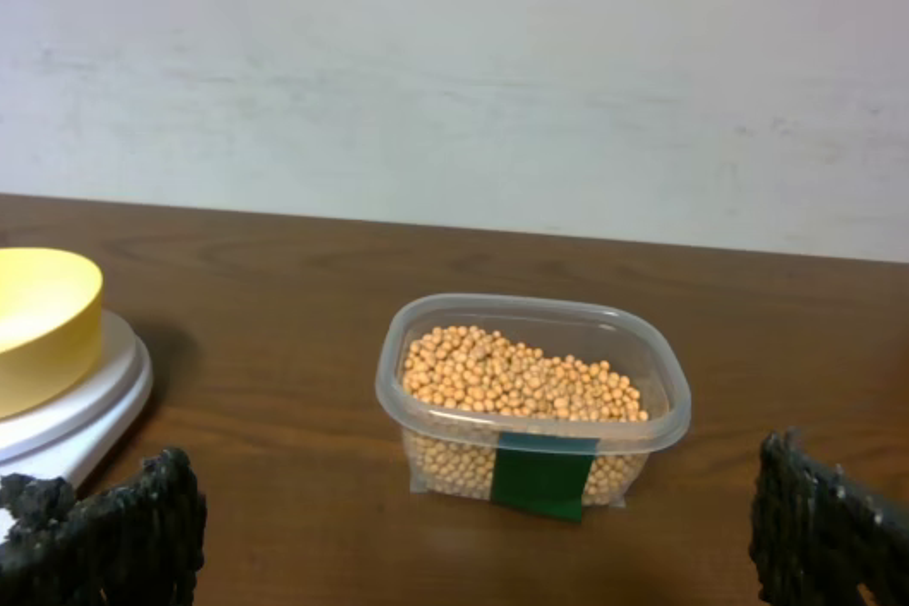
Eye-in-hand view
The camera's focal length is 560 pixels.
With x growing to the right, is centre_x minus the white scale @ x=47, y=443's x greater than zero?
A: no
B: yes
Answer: B
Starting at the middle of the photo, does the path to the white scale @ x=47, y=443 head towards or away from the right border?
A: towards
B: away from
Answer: B
